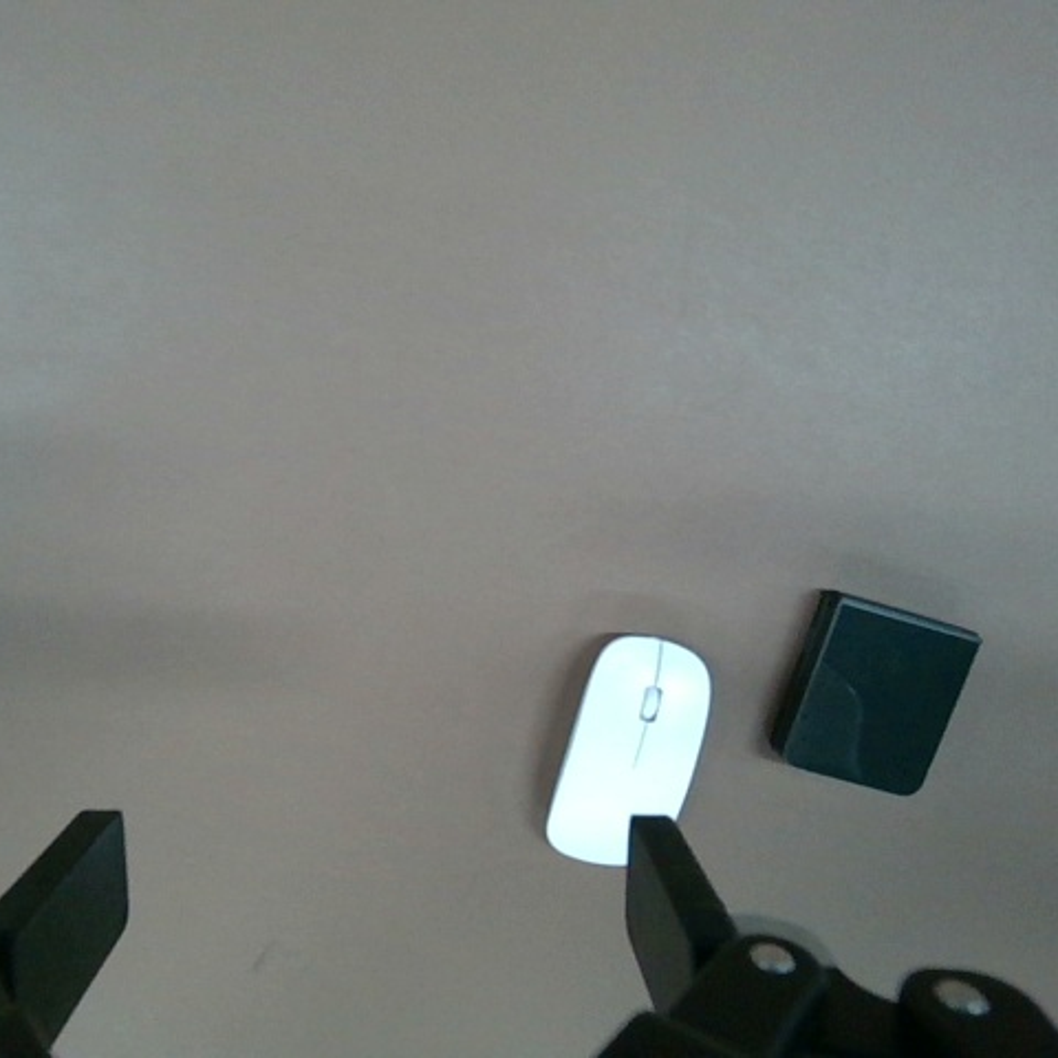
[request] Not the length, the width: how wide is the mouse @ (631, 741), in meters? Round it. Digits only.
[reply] 0.06
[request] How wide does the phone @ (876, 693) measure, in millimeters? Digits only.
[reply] 77
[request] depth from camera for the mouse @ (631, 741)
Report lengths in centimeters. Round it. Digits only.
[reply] 38
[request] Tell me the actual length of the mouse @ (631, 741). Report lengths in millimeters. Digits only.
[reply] 109
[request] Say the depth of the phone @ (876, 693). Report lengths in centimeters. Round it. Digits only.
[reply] 39
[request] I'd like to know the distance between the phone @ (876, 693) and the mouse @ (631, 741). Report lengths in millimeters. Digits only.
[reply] 118
